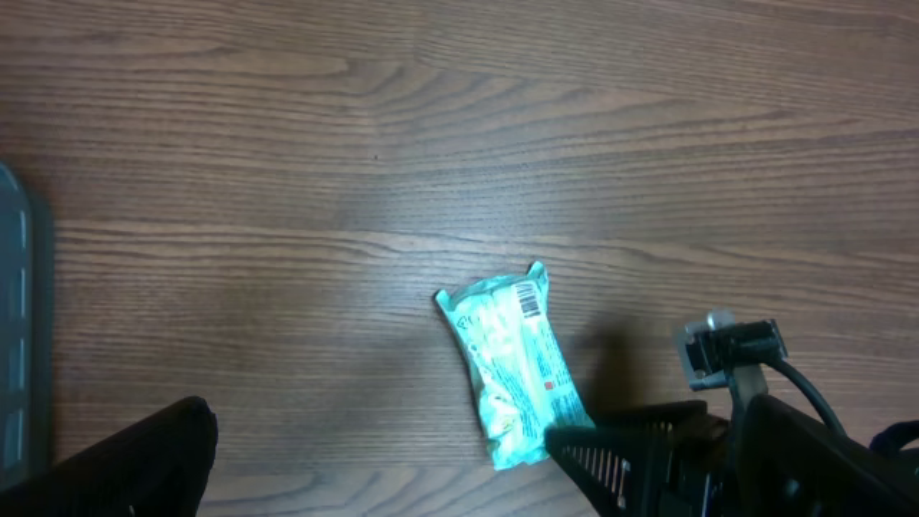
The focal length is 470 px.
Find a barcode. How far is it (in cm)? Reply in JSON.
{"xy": [524, 287], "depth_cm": 32.0}
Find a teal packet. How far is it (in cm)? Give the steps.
Location: (527, 401)
Endpoints: (488, 279), (543, 459)
Size in pixels = sqrt((543 - 488)^2 + (459 - 279)^2) = 188 px
Real size ≈ 12.6 cm
Depth = focal length * real size / size in pixels = 470 * 12.6 / 188 = 31.5 cm
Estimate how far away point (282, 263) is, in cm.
31.2
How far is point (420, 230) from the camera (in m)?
0.33
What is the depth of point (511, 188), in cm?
34.6
